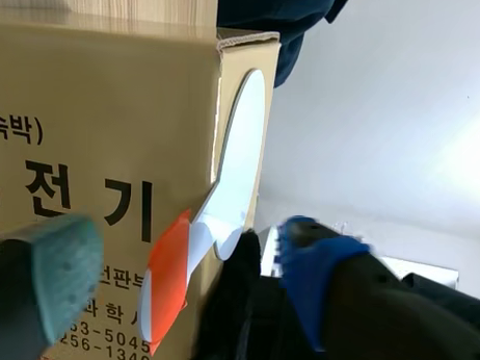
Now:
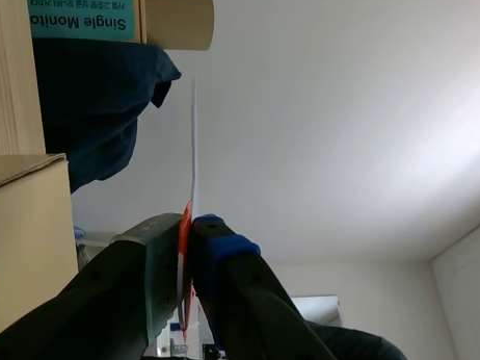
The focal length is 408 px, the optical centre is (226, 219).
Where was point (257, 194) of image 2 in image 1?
[398, 143]
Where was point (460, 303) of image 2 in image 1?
out of view
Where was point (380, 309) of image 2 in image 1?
out of view
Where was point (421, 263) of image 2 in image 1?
out of view
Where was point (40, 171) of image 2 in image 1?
[263, 43]
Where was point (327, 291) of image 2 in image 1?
[447, 265]
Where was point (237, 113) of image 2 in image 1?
[402, 47]
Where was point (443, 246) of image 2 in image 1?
out of view
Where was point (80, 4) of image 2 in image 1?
out of view
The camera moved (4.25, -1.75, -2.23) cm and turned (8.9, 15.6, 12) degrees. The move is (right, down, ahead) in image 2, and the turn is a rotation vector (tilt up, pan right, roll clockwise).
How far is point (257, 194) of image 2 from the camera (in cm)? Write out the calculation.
In image 1: (398, 143)
Lens distortion: small
Corrected for the turn = (398, 143) rotated by (-8.9, -15.6, -12) degrees = (265, 190)
Disparity in x = 265 - 257 = 8 px, too small to triangulate
Depth by eye ≈ 176.8 cm
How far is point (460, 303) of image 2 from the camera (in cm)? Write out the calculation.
In image 1: out of view, so can't triangulate
Depth by eye ≈ 224.5 cm
